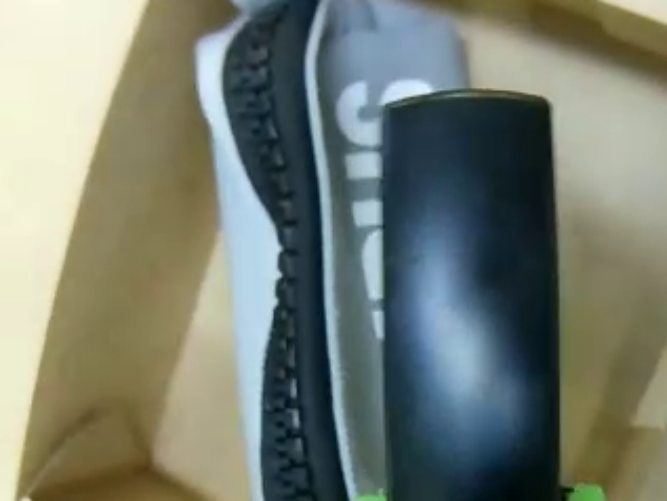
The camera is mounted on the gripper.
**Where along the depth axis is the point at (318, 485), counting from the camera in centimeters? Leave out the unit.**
19.7

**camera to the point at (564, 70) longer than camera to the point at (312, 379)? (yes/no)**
yes

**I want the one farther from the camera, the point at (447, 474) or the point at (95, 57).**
point at (95, 57)

